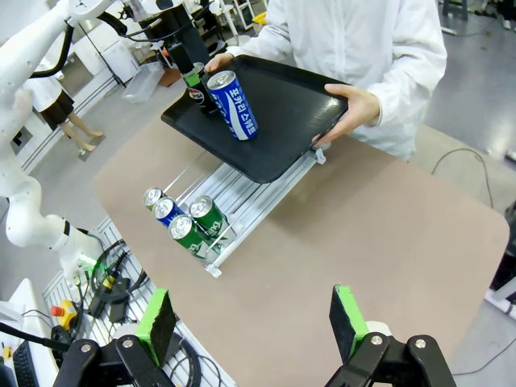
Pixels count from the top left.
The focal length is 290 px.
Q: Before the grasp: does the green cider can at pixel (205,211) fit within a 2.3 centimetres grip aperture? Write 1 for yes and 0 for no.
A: 0
